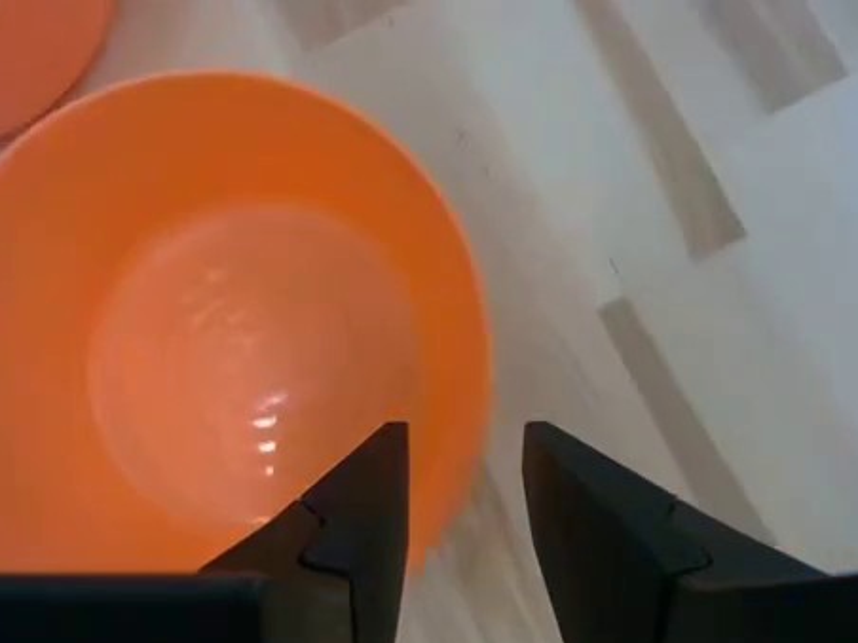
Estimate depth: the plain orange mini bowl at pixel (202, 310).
163 mm
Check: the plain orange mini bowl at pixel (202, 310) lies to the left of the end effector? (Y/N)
Y
